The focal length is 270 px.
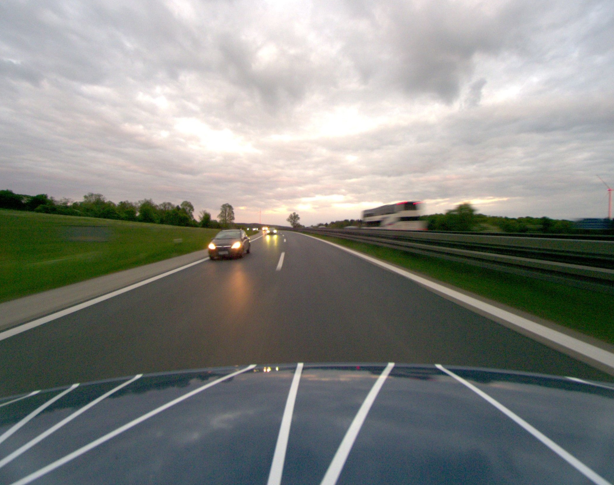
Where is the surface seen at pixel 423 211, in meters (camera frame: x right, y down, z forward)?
(11.21, -3.02, 25.99)

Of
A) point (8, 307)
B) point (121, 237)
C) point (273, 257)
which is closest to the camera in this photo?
point (8, 307)

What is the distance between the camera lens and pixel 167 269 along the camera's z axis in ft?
37.3

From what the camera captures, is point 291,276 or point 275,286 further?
point 291,276

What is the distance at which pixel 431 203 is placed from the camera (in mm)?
26122

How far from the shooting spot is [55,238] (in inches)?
910

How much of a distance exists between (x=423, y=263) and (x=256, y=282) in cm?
603

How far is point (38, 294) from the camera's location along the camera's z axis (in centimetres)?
714

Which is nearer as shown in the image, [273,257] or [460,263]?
[460,263]

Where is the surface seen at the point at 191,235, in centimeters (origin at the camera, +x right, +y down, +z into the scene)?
(-1949, -124, 4469)

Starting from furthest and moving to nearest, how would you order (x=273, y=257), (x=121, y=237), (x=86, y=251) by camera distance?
(x=121, y=237)
(x=86, y=251)
(x=273, y=257)

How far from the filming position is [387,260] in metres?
11.3

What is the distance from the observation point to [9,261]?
1285cm

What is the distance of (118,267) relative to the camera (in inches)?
426

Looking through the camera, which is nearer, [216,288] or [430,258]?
[216,288]

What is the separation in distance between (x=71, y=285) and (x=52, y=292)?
0.66m

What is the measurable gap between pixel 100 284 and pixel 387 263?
9.98 meters

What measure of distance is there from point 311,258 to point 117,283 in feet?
26.5

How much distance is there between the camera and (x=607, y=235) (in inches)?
723

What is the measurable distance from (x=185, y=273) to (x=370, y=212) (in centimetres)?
3150

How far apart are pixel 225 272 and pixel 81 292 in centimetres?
416

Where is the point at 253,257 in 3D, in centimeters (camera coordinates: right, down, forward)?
(-299, 80, 1491)

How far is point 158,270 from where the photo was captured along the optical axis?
36.4 ft
